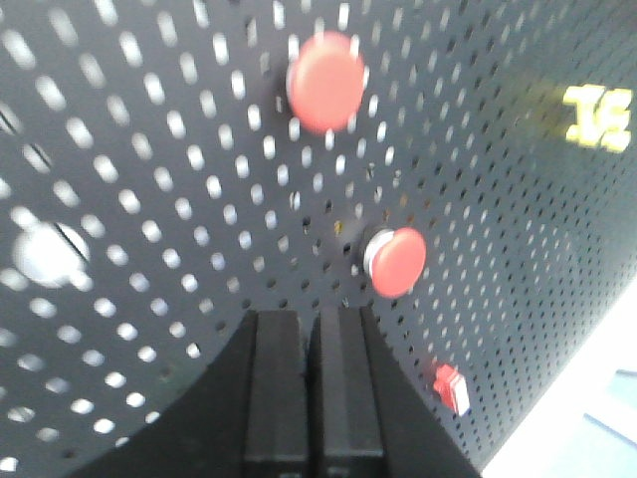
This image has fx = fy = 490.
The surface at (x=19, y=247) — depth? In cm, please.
17.8 centimetres

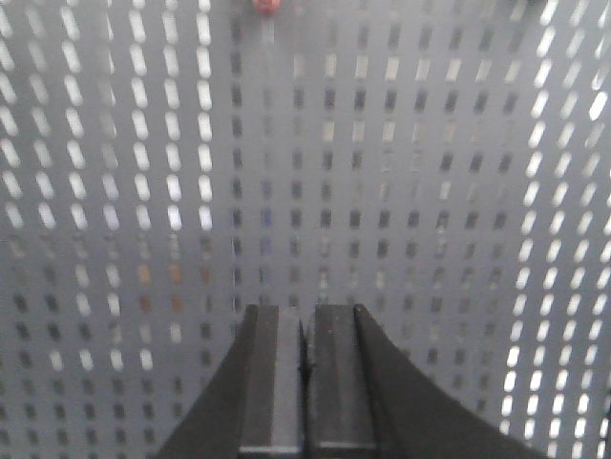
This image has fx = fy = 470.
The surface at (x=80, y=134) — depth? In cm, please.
22.6 centimetres

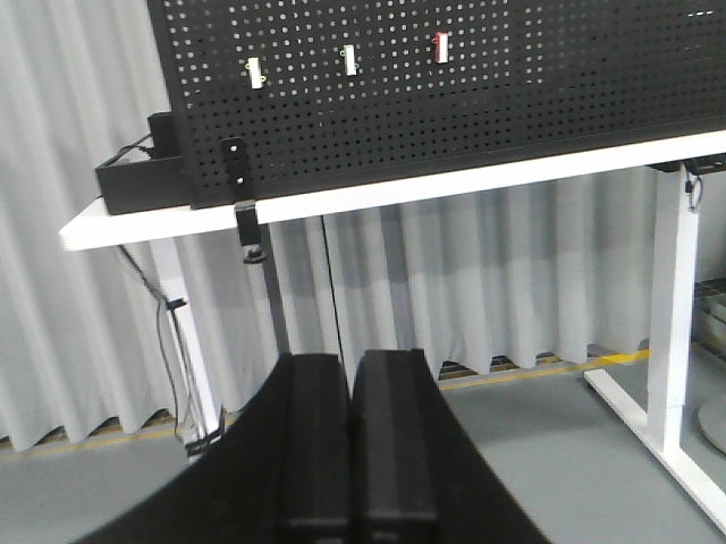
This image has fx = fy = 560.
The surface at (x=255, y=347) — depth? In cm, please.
164.9 centimetres

